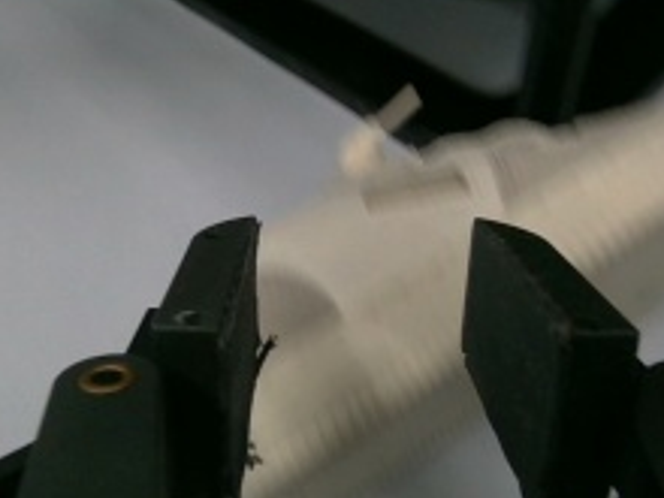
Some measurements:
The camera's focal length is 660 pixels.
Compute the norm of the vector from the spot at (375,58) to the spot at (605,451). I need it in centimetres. Straight line: 21.1 centimetres.
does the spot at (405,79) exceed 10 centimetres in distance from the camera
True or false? True
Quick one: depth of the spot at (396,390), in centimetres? Close to 13.3 centimetres.
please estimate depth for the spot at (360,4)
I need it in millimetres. 299 millimetres from the camera.
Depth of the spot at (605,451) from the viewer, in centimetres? It's 7.3 centimetres away.
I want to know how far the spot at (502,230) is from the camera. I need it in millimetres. Depth: 93 millimetres.
